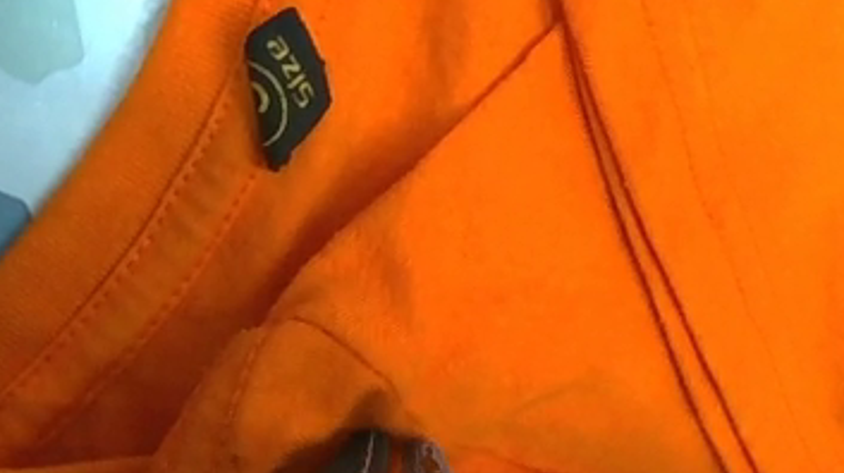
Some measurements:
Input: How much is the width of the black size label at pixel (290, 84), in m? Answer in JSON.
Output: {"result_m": 0.011}
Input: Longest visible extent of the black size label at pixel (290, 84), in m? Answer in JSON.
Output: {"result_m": 0.018}
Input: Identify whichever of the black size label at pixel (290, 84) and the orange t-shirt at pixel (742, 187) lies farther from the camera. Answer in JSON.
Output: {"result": "orange t-shirt"}
